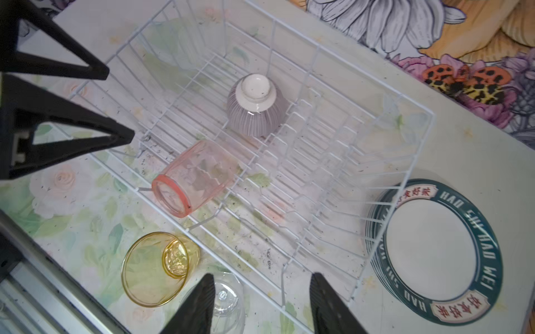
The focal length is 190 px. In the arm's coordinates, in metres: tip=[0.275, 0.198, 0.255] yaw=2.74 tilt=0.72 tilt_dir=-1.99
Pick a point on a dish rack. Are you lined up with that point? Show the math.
Dish rack: at (281, 227)
Going straight down, the gripper lands at: (258, 243)
Gap right in the image ≈ 0.041 m
Gap up in the image ≈ 0.025 m
Image right, in the arm's axes = (cos(yaw), sin(yaw)) = (cos(2.74), sin(2.74)) = (-0.920, 0.391)
Image up, in the arm's axes = (-sin(yaw), cos(yaw)) = (-0.391, -0.920)
Move = gap right × image right + gap up × image up = 0.041 × (-0.920, 0.391) + 0.025 × (-0.391, -0.920) = (-0.047, -0.007) m
New position = tip + move = (0.275, 0.198) + (-0.047, -0.007) = (0.228, 0.191) m
Length of the move = √((-0.047)² + (-0.007)²) = 0.048 m
Lined up (within 0.02 m)? 0.048 ≥ 0.02, so no
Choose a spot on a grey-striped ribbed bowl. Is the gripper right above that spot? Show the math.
Grey-striped ribbed bowl: at (257, 124)
Going straight down, the gripper lands at: (258, 243)
Gap right in the image ≈ -0.002 m
Gap up in the image ≈ 0.188 m
Image right, in the arm's axes = (cos(yaw), sin(yaw)) = (cos(2.74), sin(2.74)) = (-0.920, 0.391)
Image up, in the arm's axes = (-sin(yaw), cos(yaw)) = (-0.391, -0.920)
Move = gap right × image right + gap up × image up = -0.002 × (-0.920, 0.391) + 0.188 × (-0.391, -0.920) = (-0.072, -0.174) m
New position = tip + move = (0.275, 0.198) + (-0.072, -0.174) = (0.203, 0.024) m
Length of the move = √((-0.072)² + (-0.174)²) = 0.188 m
Lined up (within 0.02 m)? 0.188 ≥ 0.02, so no
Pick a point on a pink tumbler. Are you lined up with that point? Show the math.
Pink tumbler: at (201, 172)
Going straight down, the gripper lands at: (258, 243)
Gap right in the image ≈ -0.078 m
Gap up in the image ≈ 0.094 m
Image right, in the arm's axes = (cos(yaw), sin(yaw)) = (cos(2.74), sin(2.74)) = (-0.920, 0.391)
Image up, in the arm's axes = (-sin(yaw), cos(yaw)) = (-0.391, -0.920)
Move = gap right × image right + gap up × image up = -0.078 × (-0.920, 0.391) + 0.094 × (-0.391, -0.920) = (0.035, -0.117) m
New position = tip + move = (0.275, 0.198) + (0.035, -0.117) = (0.310, 0.081) m
Length of the move = √(0.035² + (-0.117)²) = 0.122 m
Lined up (within 0.02 m)? 0.122 ≥ 0.02, so no
